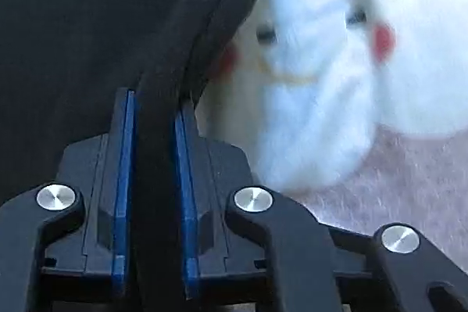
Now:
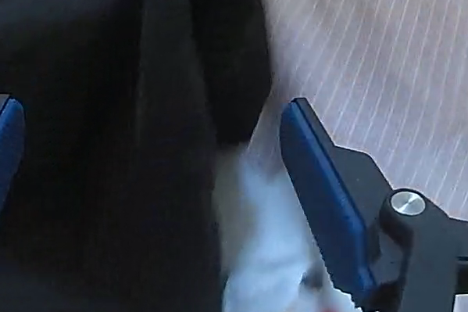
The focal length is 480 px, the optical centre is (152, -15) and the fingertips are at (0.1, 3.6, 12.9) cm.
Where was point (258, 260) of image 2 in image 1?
[303, 13]
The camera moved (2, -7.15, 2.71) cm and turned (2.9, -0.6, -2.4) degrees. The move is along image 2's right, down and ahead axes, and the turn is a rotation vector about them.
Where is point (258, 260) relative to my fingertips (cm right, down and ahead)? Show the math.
Match in image 1: (303, 13)
Lens distortion: too large to triangulate
Estimated depth ≈ 13.8 cm
Right of the camera ≈ 3.5 cm
Down from the camera ≈ 9.2 cm
From the fingertips = (right, down, depth) - fingertips = (3.5, 9.2, 13.8) - (0.1, 3.6, 12.9) = (3.4, 5.6, 0.9) cm
If I closed now, would that point be between the fingertips? no
